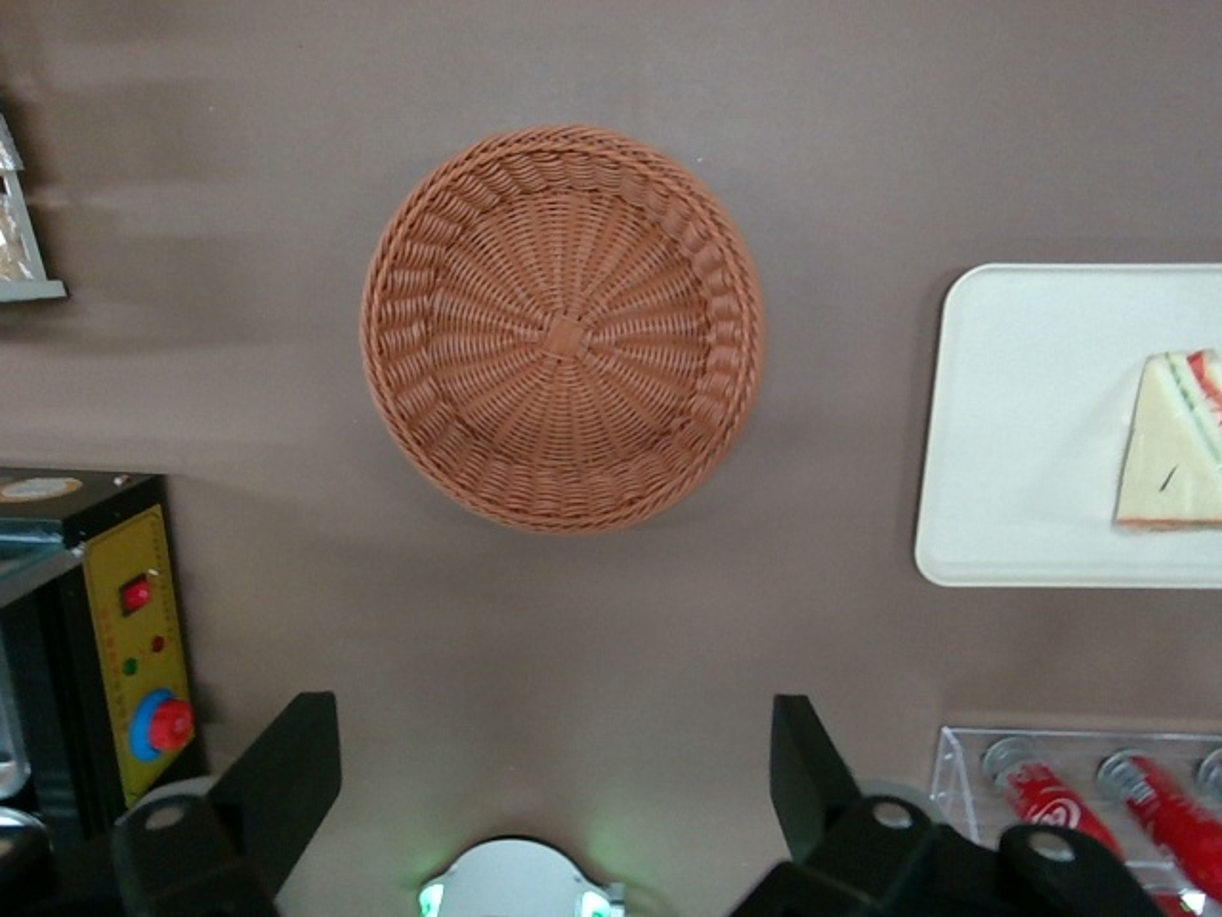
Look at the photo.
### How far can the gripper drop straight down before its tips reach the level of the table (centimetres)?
The drop is 45.0 centimeters.

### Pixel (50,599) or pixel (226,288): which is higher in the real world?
Pixel (50,599) is higher.

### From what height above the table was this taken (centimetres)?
It's 59.2 centimeters up.

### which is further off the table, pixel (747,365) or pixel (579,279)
It's pixel (747,365).

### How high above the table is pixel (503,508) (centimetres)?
Its height is 5.0 centimeters.

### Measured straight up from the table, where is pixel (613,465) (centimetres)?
Its height is 1.7 centimeters.

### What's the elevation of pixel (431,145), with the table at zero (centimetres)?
It's 0.0 centimeters up.

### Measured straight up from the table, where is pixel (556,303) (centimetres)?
It's 1.6 centimeters up.

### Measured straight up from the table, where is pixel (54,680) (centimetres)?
It's 13.2 centimeters up.

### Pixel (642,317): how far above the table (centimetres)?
Its height is 1.6 centimeters.

